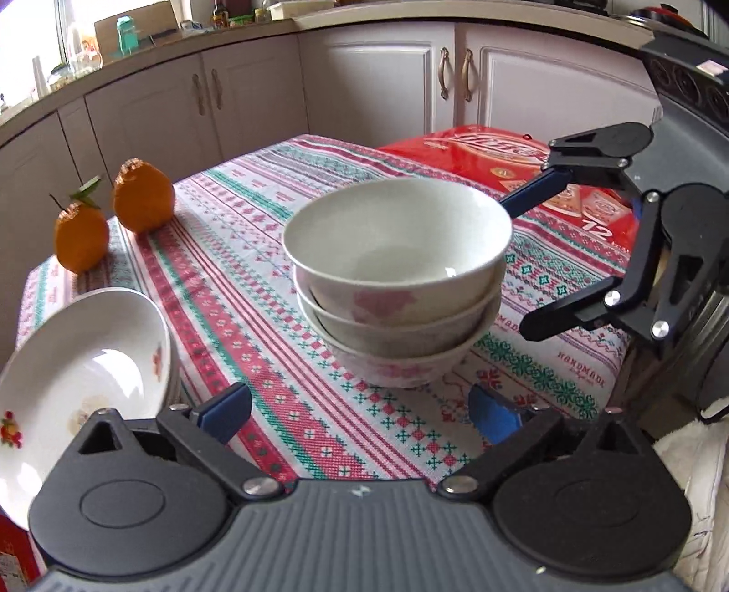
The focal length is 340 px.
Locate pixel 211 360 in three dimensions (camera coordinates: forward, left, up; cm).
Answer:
(21.7, 10.3, -3.8)

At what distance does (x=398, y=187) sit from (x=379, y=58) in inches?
34.73

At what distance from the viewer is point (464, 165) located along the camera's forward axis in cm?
46.3

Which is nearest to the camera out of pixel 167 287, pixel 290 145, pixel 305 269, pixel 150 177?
pixel 305 269

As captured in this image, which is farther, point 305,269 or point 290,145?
point 290,145

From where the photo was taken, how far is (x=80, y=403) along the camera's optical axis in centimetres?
18.4

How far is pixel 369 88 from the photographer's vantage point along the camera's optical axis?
35.15 inches

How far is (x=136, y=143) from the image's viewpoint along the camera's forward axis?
0.76 meters

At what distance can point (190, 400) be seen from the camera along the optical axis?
19.4 cm

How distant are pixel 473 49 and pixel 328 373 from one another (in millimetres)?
835

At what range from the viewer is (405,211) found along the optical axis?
0.20 meters

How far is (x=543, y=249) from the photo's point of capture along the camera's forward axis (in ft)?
0.94

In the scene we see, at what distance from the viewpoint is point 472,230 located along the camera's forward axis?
0.18 m

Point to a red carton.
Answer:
[524, 169]

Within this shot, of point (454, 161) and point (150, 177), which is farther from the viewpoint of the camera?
point (454, 161)

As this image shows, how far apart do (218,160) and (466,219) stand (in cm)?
108.3

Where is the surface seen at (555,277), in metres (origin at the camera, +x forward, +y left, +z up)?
(0.259, -0.168, 0.025)

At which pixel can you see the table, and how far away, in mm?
(254,237), 326 mm
